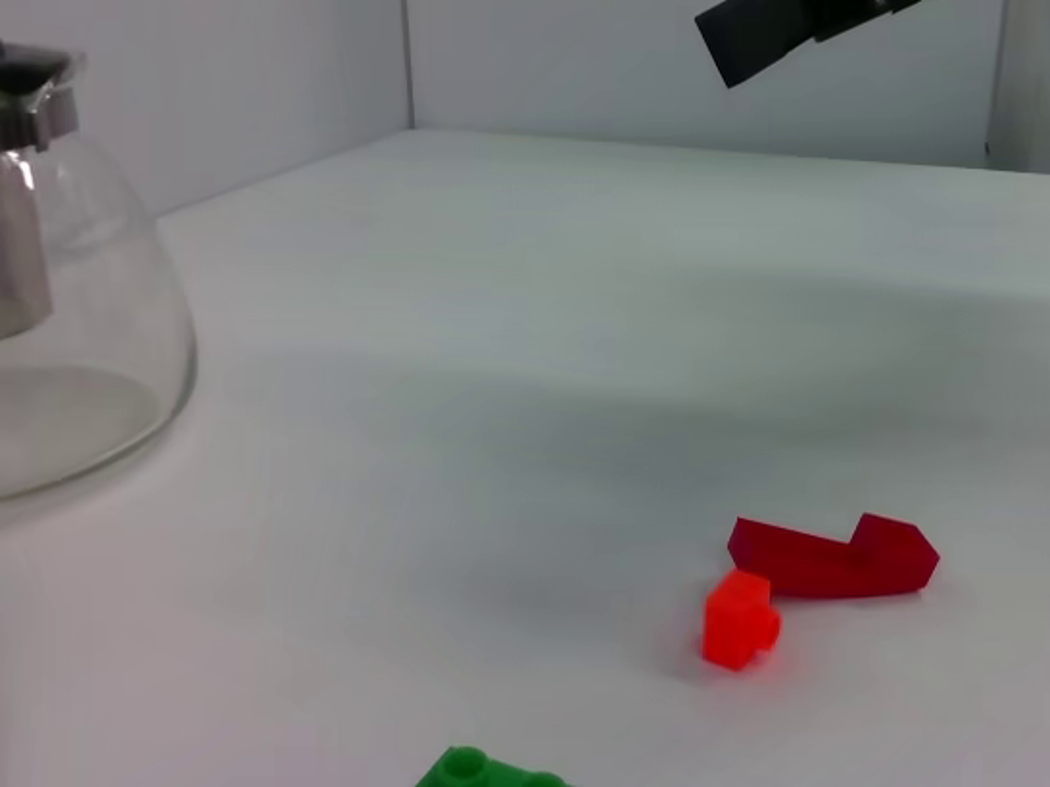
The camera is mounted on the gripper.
Seen from the camera, the red block at (739,619) lies at a depth of twenty-six centimetres.
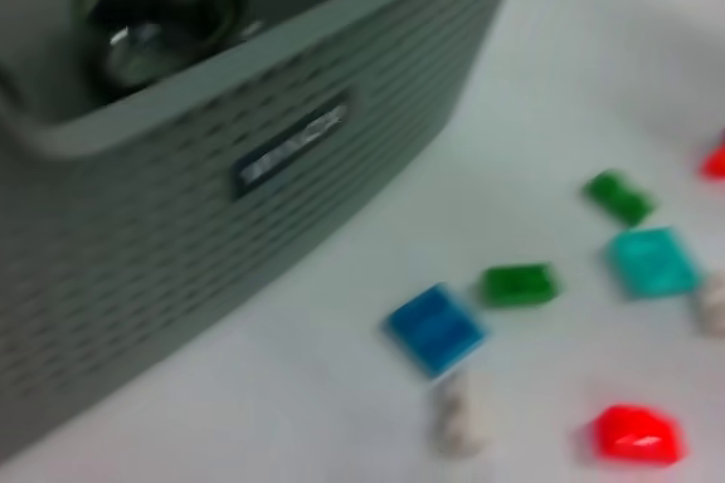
Seen from the camera, the green block at (524,284) lies at a depth of thirty-five centimetres.
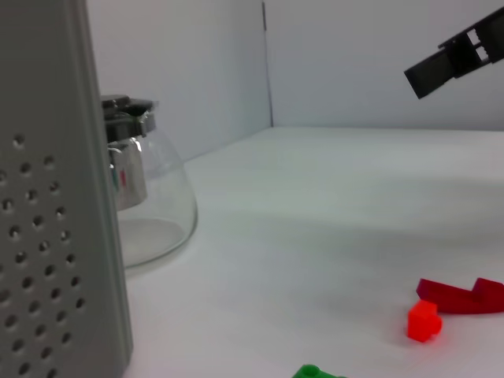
Seen from the camera, the red block at (424,322) lies at a depth of twenty-five centimetres.
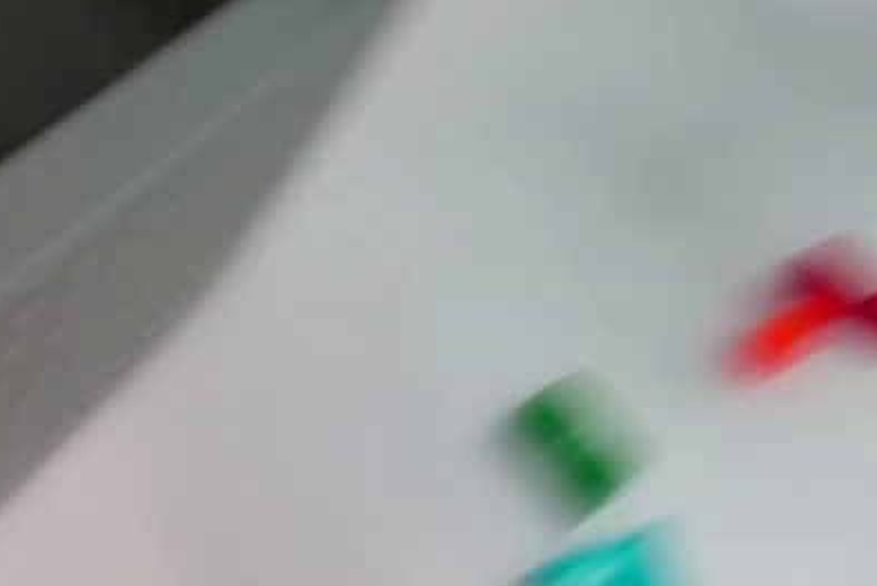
Seen from the camera, the green block at (564,426) lies at a depth of thirty-five centimetres.
